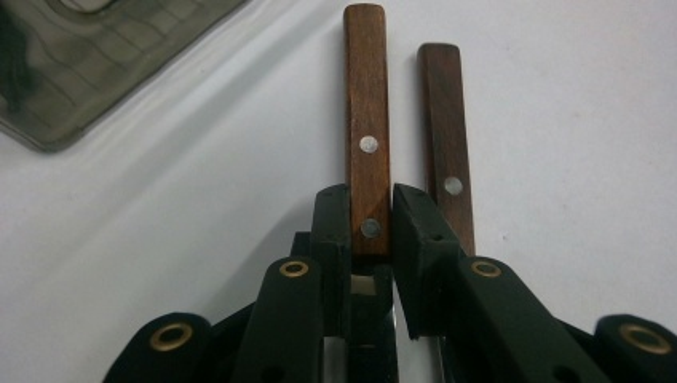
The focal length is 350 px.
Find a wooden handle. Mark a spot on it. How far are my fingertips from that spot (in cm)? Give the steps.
Where the fingertips would meet: at (368, 214), depth ≈ 11.4 cm
Wooden handle: at (447, 169), depth ≈ 11.9 cm
Forward = object depth − fingertip depth = 11.9 − 11.4 = 0.5 cm
Right of the fingertips ≈ 2.8 cm
Down from the fingertips ≈ -1.5 cm
Distance = √(forward² + right² + down²) = √(0.5² + 2.8² + (-1.5)²) = 3.2 cm
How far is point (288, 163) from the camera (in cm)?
12.3
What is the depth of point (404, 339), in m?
0.088
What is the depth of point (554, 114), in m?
0.137
